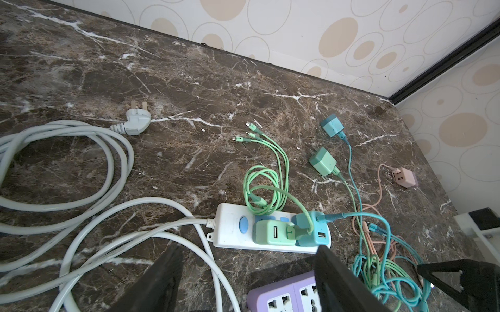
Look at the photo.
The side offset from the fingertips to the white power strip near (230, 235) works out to 2.1 cm left.
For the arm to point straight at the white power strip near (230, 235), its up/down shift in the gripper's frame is 10.2 cm down.
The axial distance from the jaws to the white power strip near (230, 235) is 10.0 cm.
